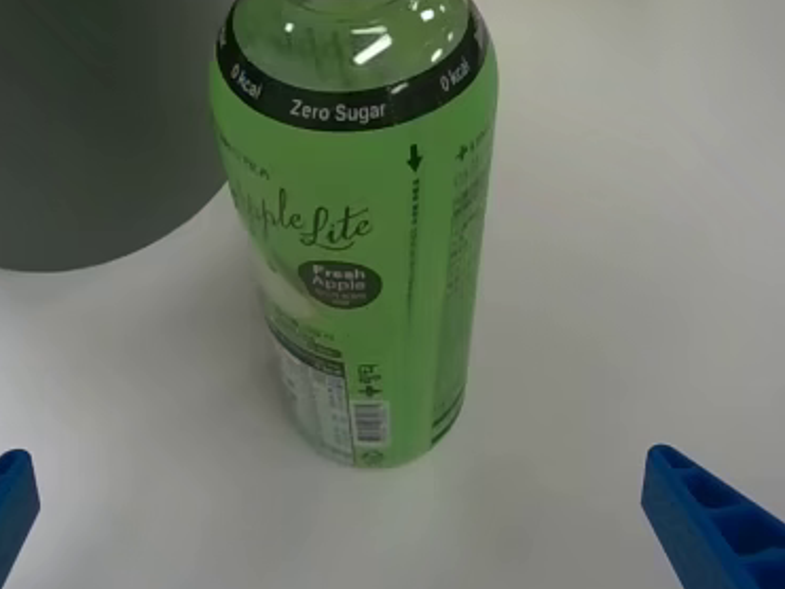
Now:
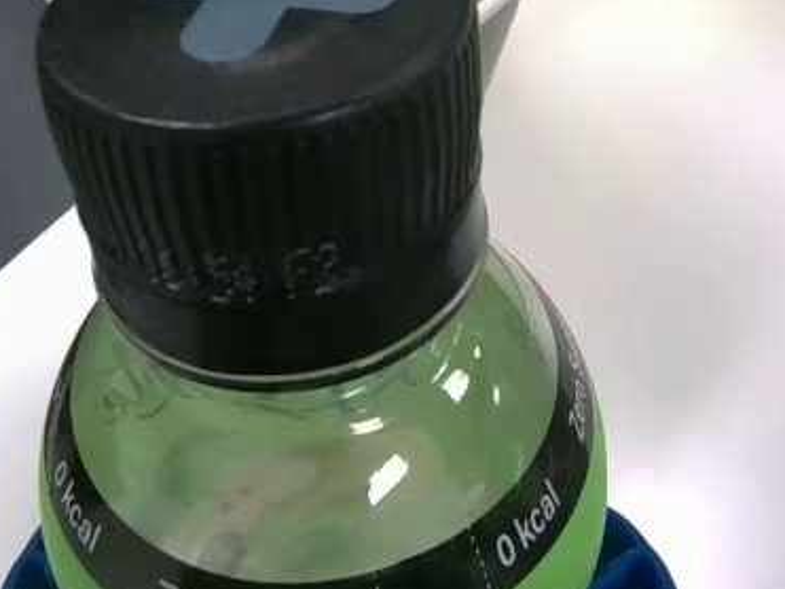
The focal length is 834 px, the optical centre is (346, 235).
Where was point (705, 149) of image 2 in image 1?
[551, 159]
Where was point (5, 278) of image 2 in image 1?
out of view
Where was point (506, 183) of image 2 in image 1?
hidden
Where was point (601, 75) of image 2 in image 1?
hidden
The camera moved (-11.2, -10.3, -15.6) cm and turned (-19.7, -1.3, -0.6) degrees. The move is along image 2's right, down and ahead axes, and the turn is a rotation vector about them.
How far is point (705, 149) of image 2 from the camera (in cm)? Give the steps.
In image 1: (551, 159)
Lens distortion: small
Corrected for the turn = (551, 159) rotated by (19.7, 1.3, 0.6) degrees = (595, -151)
Disparity in y = -151 - 149 = -300 px
Pixels from centre = -151 - 235 = -386 px
Depth = (focal length * move down - pixels from centre * move ahead) / disparity = (834 * (-10.3) - (-386) * (-15.6)) / (-300) = (-8590.2 - 6021.6) / (-300) = -14611.8 / (-300) = 48.7 cm
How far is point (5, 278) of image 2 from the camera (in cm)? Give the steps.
In image 1: out of view, so can't triangulate
Estimated depth ~ 49.3 cm
